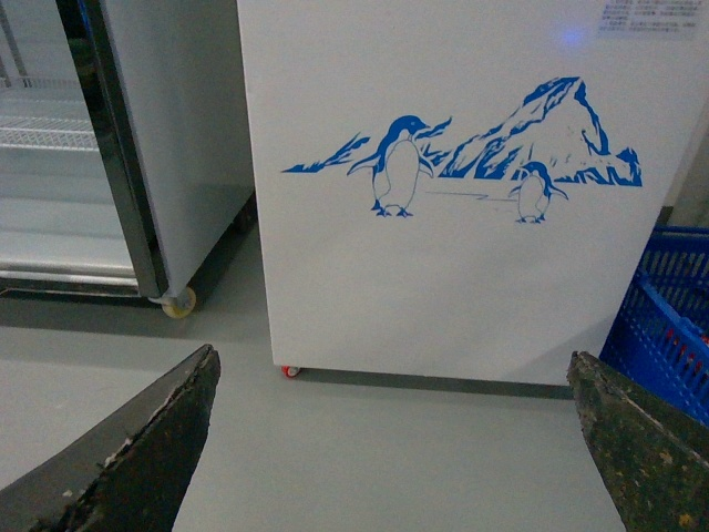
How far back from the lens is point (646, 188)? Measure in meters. Around 0.506 meters.
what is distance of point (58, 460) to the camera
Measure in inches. It's 2.6 inches away.
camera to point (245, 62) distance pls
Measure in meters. It's 0.480 meters away.
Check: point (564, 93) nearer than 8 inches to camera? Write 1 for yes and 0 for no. 0
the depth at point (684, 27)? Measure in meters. Approximately 0.431 meters.
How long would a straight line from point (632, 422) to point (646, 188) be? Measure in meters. Roughly 0.529 meters.
